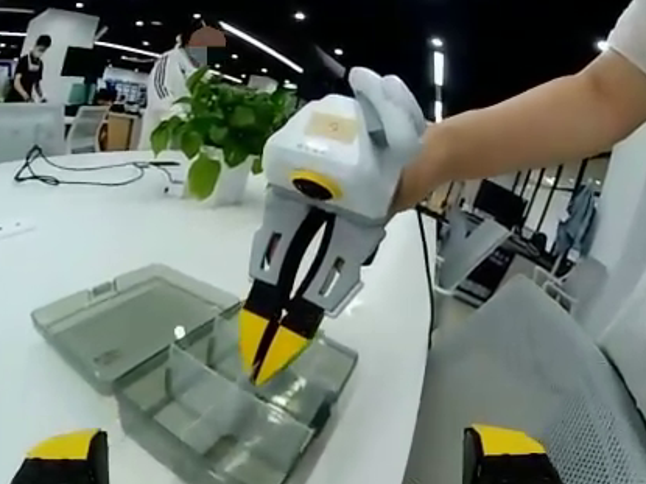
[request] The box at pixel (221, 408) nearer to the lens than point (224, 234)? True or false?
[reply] true
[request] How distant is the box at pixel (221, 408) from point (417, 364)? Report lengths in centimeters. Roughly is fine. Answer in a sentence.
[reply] Point (417, 364) and the box at pixel (221, 408) are 25 cm apart.
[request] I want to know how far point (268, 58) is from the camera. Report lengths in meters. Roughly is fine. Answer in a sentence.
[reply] Relative to the camera, point (268, 58) sits at a depth of 4.92 m.
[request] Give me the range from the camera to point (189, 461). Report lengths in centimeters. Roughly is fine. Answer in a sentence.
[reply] The camera sees point (189, 461) at a depth of 13 cm.
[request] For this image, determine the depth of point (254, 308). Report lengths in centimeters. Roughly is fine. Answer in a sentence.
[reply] The depth of point (254, 308) is 21 cm.
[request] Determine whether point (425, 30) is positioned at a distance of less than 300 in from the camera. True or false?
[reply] true
